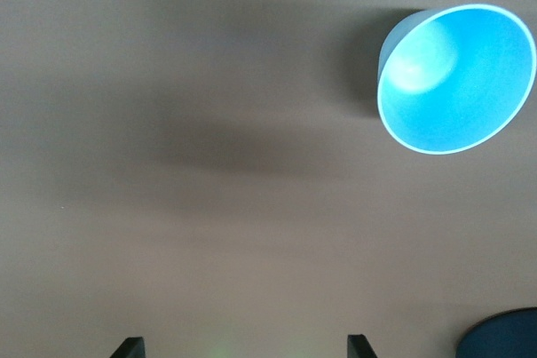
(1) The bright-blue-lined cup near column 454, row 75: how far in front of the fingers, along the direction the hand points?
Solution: 9 centimetres
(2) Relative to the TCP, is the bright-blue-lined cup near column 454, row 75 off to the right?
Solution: yes
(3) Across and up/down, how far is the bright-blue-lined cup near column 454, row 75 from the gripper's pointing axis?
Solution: 14 centimetres right, 15 centimetres up
